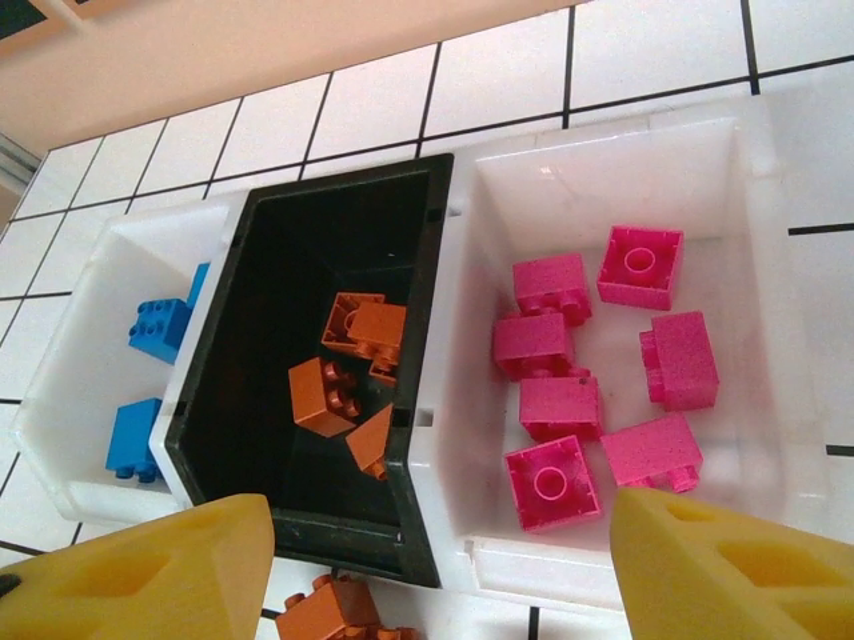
**Question:** Forward distance along the tool axis, fingertips to the black bin at <267, 267>? Tell me briefly.
**Answer:** Something like 19.9 cm.

**Question:** Tell me whether the black bin at <267, 267> sits left of the fingers. Yes or no?
**Answer:** yes

